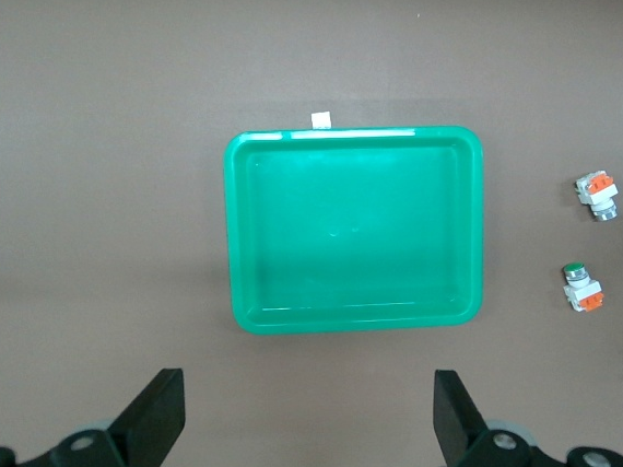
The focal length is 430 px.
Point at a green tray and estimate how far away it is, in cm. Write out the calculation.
Location: (353, 224)
Endpoints: (227, 234), (481, 225)
Apparent span = sqrt((481 - 227)**2 + (234 - 225)**2) = 254 px
Physical span ~ 32.9 cm
Depth = focal length * physical span / apparent span = 430 * 32.9 / 254 = 55.7 cm
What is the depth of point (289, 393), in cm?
59.8
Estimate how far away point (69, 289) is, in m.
0.568
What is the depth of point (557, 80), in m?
0.570
